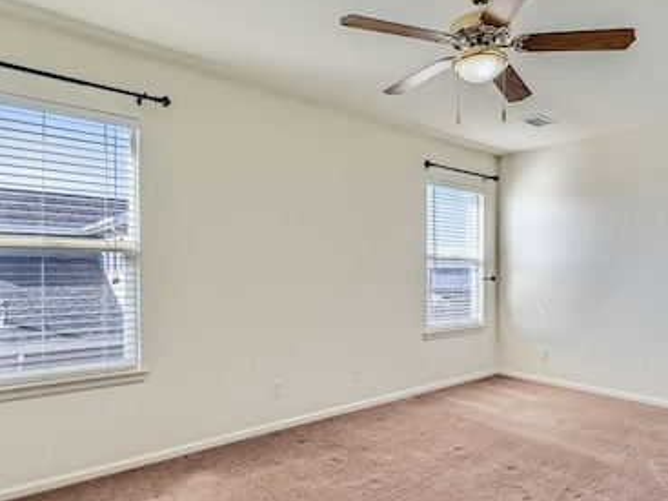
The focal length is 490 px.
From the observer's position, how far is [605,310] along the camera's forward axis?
4.37m

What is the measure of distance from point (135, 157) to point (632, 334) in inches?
167

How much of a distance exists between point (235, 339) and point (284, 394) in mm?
602

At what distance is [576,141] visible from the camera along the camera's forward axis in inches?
184

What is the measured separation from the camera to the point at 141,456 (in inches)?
125

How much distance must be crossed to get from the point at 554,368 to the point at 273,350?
2954 mm

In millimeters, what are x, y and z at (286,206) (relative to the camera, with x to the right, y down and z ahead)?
(-321, -319, 3838)

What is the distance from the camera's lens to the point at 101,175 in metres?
3.16

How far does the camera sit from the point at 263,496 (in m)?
2.65

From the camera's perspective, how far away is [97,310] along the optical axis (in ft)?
10.2

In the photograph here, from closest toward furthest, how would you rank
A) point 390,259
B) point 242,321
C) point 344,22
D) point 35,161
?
point 344,22 → point 35,161 → point 242,321 → point 390,259

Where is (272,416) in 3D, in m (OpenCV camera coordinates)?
(-0.43, 1.24, 3.71)

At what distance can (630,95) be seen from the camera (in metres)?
3.44

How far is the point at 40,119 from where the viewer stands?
2990 mm

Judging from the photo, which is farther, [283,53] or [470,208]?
[470,208]

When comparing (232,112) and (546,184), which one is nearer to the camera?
(232,112)

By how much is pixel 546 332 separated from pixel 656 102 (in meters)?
2.41

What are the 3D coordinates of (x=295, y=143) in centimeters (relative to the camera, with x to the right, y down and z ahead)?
(-25, -81, 391)

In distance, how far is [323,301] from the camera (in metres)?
4.02

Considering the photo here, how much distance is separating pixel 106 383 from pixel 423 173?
3.15 meters

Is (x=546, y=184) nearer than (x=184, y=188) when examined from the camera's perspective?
No

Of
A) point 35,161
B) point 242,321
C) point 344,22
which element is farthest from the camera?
point 242,321

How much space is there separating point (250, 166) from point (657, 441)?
3.47 metres
